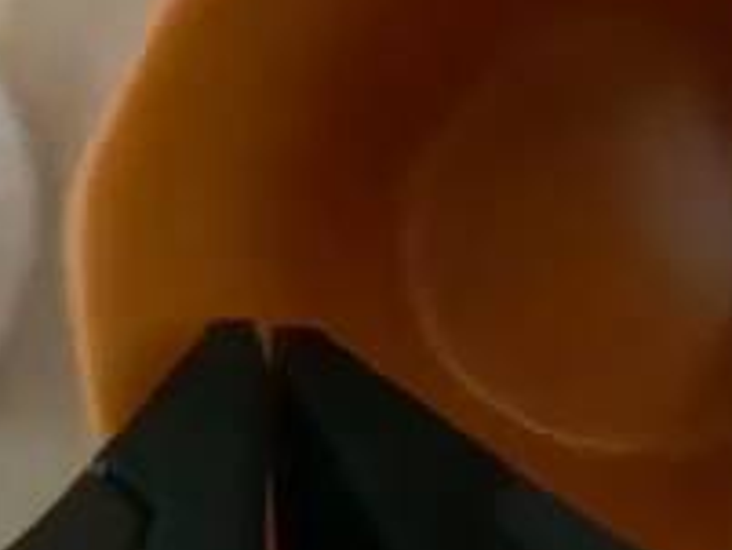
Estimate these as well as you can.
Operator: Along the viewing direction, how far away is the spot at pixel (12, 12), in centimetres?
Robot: 20.2 cm
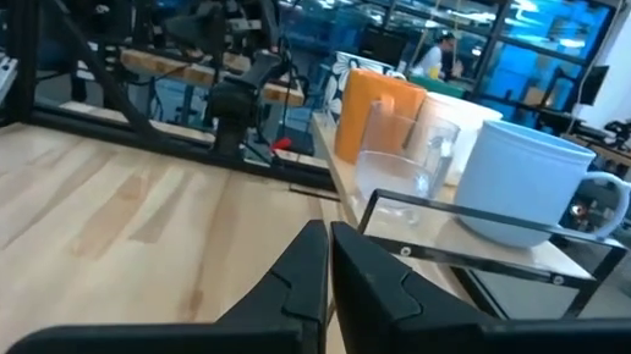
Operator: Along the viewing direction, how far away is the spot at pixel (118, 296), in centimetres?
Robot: 36.0 cm
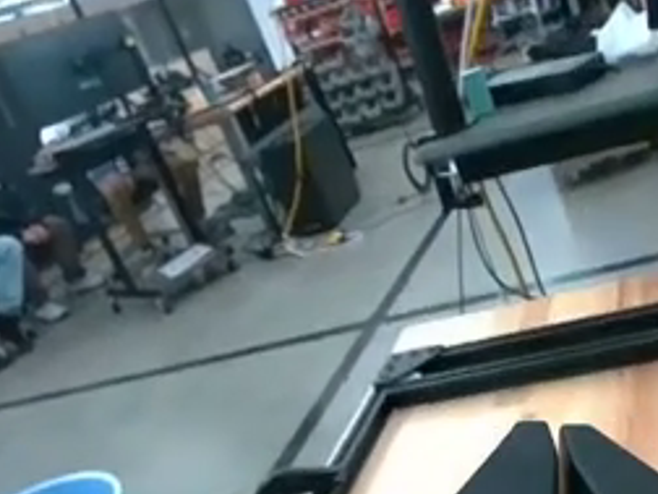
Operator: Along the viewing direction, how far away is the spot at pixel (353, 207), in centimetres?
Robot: 547.1 cm
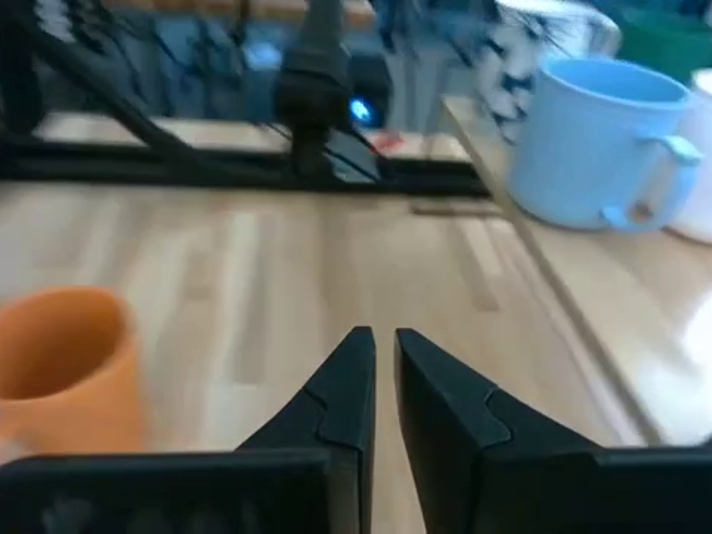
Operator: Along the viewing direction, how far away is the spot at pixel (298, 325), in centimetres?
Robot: 42.6 cm
